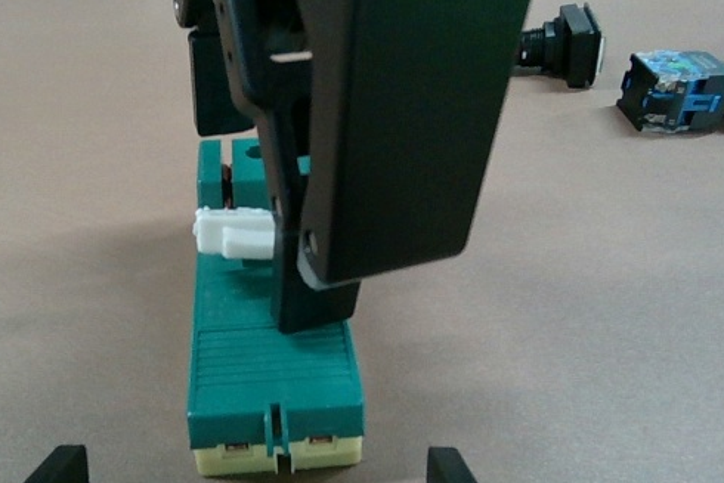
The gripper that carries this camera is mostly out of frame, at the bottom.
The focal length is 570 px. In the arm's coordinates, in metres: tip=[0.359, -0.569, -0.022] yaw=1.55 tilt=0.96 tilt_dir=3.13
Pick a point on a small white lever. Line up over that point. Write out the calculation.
Small white lever: pixel (231, 232)
Going straight down, the gripper lands at: (259, 481)
Gap right in the picture ~ -0.006 m
Gap up in the picture ~ 0.036 m
Picture right, in the arm's axes = (cos(yaw), sin(yaw)) = (cos(1.55), sin(1.55)) = (0.021, 1.000)
Picture up, in the arm's axes = (-sin(yaw), cos(yaw)) = (-1.000, 0.021)
Move = gap right * picture right + gap up * picture up = -0.006 * (0.021, 1.000) + 0.036 * (-1.000, 0.021) = (-0.036, -0.005) m
Target = tip + move = (0.359, -0.569) + (-0.036, -0.005) = (0.323, -0.574) m
Distance to move = sqrt((-0.036)**2 + (-0.005)**2) = 0.036 m
Lined up to begin with (within 0.02 m)? 0.036 >= 0.02, so no
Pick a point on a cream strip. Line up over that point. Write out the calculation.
Cream strip: pixel (234, 463)
Going straight down, the gripper lands at: (259, 481)
Gap right in the picture ~ -0.006 m
Gap up in the picture ~ -0.005 m, ignoring height (the point only appears above the landing spot because of the viewpoint)
Picture right, in the arm's axes = (cos(yaw), sin(yaw)) = (cos(1.55), sin(1.55)) = (0.021, 1.000)
Picture up, in the arm's axes = (-sin(yaw), cos(yaw)) = (-1.000, 0.021)
Move = gap right * picture right + gap up * picture up = -0.006 * (0.021, 1.000) + (-0.005) * (-1.000, 0.021) = (0.005, -0.006) m
Target = tip + move = (0.359, -0.569) + (0.005, -0.006) = (0.364, -0.575) m
Distance to move = sqrt(0.005**2 + (-0.006)**2) = 0.008 m
Lined up to begin with (within 0.02 m)? 0.008 < 0.02, so yes
